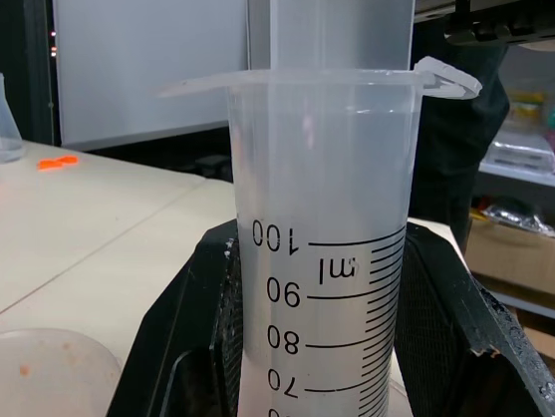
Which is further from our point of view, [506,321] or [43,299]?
[43,299]

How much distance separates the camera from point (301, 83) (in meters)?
0.065

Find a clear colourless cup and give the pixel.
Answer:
(31, 382)

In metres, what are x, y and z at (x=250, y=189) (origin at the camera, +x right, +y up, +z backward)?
(-0.005, 0.004, -0.074)

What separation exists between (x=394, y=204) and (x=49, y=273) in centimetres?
37.2

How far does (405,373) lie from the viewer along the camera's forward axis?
8.0cm

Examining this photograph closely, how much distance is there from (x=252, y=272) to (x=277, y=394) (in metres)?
0.027

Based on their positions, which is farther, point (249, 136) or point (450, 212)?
point (450, 212)

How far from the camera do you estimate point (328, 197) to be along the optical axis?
0.224ft

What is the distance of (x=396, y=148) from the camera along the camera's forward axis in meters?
0.070

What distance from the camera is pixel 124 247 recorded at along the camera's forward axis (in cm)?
41.7

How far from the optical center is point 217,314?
0.207 feet

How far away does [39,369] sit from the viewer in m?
0.251

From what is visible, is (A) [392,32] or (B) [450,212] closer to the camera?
(A) [392,32]

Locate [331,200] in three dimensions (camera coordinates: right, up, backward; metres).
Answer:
(0.009, 0.002, -0.069)

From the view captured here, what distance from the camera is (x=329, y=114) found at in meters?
0.066

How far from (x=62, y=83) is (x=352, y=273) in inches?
41.53

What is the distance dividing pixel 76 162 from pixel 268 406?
2.194 feet
